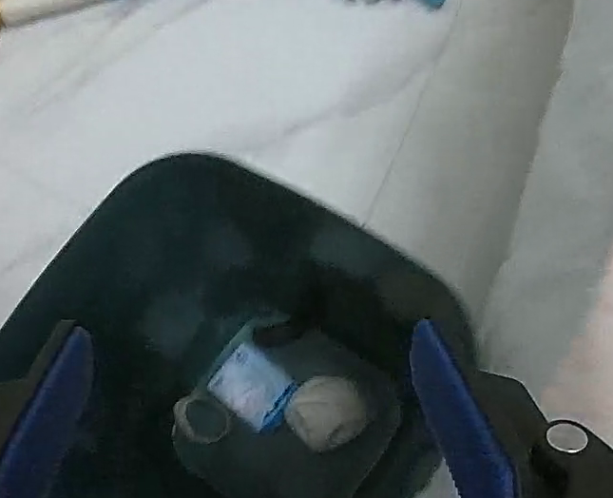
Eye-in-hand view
Query: What distance is the surface at (x=146, y=154) from the camera at?
Result: Approximately 65.1 centimetres.
Query: Please give distance of the surface at (x=89, y=111) from the surface at (x=146, y=154).
Result: Approximately 11.2 centimetres.
Query: Distance of the surface at (x=123, y=437) from the lens?
Result: Approximately 45.6 centimetres.
Query: How far off is the surface at (x=89, y=111) from whoever took this picture?
Result: Approximately 68.4 centimetres.
Query: From the camera's point of view, which is nearer: the surface at (x=266, y=77) or the surface at (x=125, y=321)?
Result: The surface at (x=125, y=321).
Query: Does the gap between the lens and the surface at (x=244, y=60) exceed 40 centimetres?
Result: Yes.
